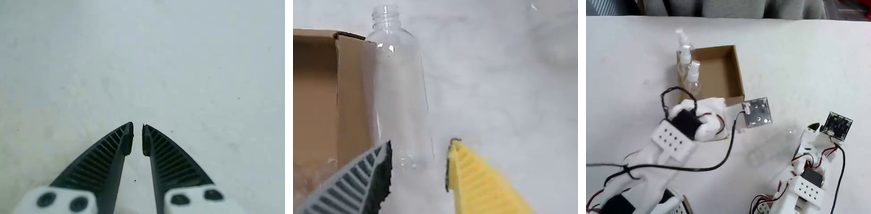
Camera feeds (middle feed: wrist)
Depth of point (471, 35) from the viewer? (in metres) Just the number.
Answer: 0.237
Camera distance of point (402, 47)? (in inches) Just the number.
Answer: 9.5
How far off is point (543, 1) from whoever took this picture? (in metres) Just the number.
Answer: 0.223
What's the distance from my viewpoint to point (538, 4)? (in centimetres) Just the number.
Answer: 22.4
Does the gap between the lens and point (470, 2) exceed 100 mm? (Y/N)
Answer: Y
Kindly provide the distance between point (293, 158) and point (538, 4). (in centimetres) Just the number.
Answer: 23.2
